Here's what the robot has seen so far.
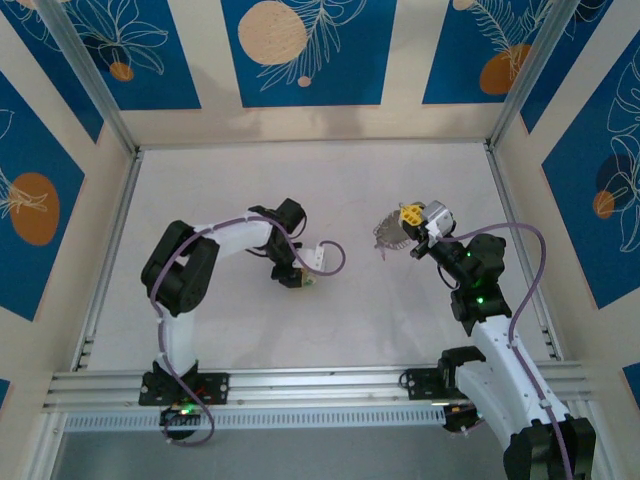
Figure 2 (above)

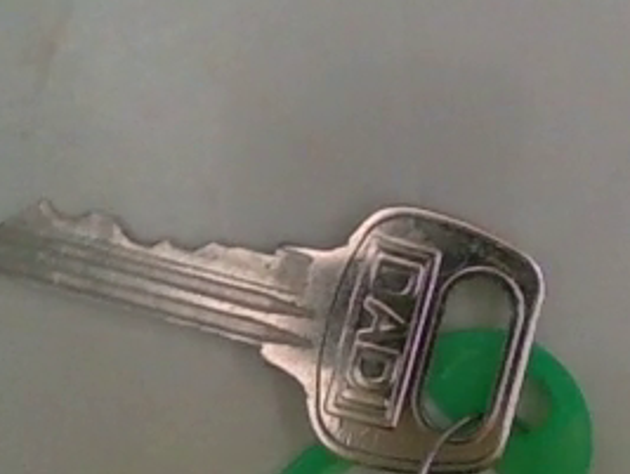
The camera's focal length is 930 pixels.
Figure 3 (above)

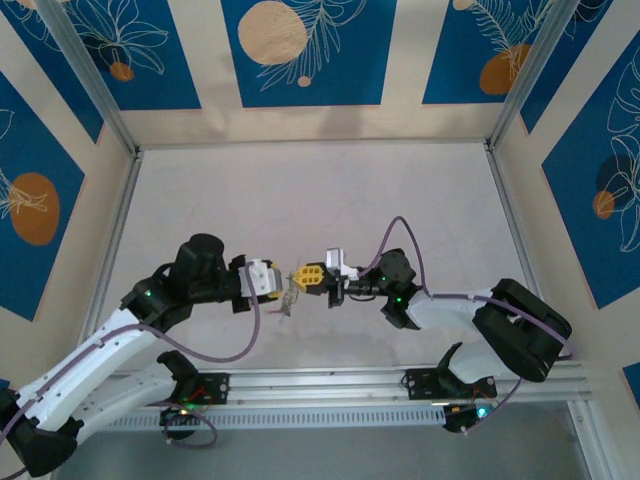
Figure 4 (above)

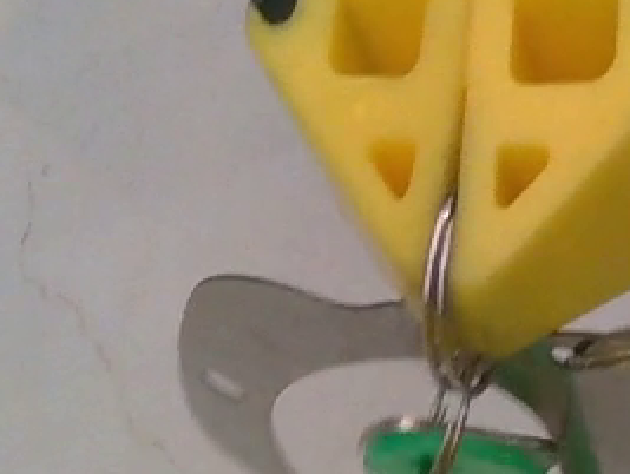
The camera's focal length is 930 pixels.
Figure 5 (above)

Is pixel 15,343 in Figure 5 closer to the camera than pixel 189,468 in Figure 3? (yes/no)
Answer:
No
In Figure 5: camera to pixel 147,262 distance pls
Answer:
About 0.457 m
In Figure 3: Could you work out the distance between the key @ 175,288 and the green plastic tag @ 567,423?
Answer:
About 0.041 m
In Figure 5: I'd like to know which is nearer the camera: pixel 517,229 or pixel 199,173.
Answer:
Pixel 517,229
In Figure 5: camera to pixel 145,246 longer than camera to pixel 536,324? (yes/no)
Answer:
Yes
